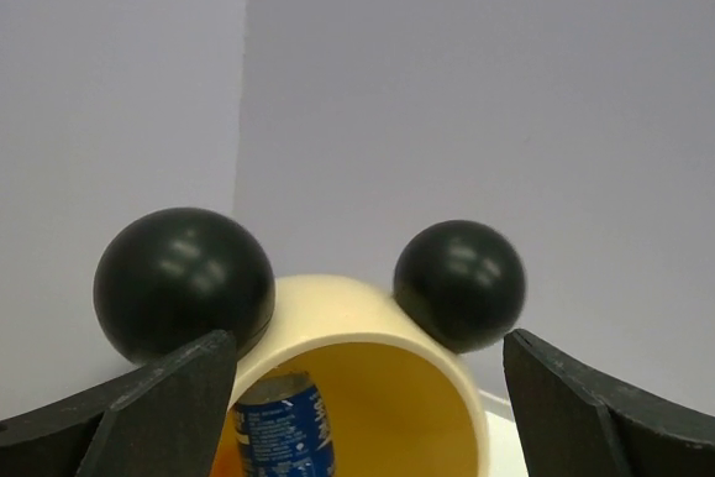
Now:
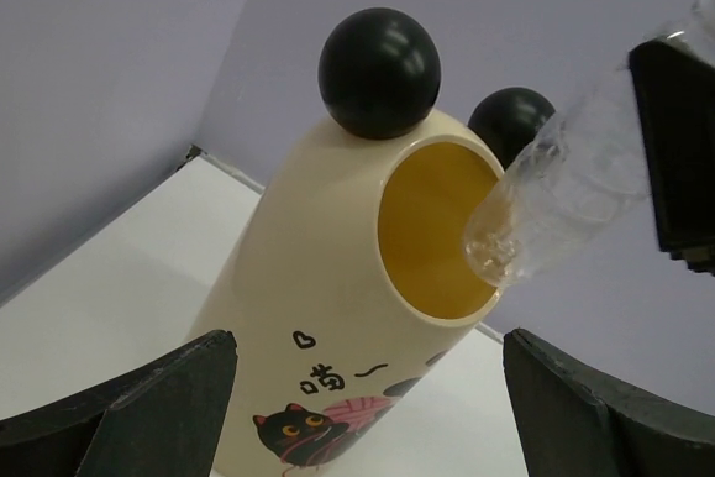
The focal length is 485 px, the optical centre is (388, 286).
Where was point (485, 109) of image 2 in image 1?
[407, 260]
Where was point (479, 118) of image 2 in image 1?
[402, 271]
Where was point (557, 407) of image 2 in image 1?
on the gripper
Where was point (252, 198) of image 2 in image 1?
hidden
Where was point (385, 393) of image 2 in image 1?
out of view
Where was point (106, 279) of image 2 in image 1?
hidden
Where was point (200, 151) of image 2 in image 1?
hidden
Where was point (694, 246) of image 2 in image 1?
moved
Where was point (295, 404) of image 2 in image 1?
out of view
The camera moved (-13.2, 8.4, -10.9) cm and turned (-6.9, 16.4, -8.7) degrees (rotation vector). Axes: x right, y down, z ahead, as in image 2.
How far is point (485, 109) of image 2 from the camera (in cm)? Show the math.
Match in image 1: (407, 260)
Lens distortion: small
Corrected for the turn = (407, 260) rotated by (6.9, -16.4, 8.7) degrees = (274, 191)
Disparity in x = 274 - 485 = -211 px
Pixels from centre = 274 - 388 = -114 px
Depth = (focal length · move right - pixels from centre · move ahead) / disparity = (485 · (-13.2) - (-114) · (-10.9)) / (-211) = (-6402 - 1242.6) / (-211) = -7644.6 / (-211) = 36.2 cm
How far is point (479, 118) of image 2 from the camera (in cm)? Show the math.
Match in image 1: (402, 271)
Lens distortion: small
Corrected for the turn = (402, 271) rotated by (6.9, -16.4, 8.7) degrees = (267, 202)
Disparity in x = 267 - 479 = -212 px
Pixels from centre = 267 - 388 = -121 px
Depth = (focal length · move right - pixels from centre · move ahead) / disparity = (485 · (-13.2) - (-121) · (-10.9)) / (-212) = (-6402 - 1318.9) / (-212) = -7720.9 / (-212) = 36.4 cm
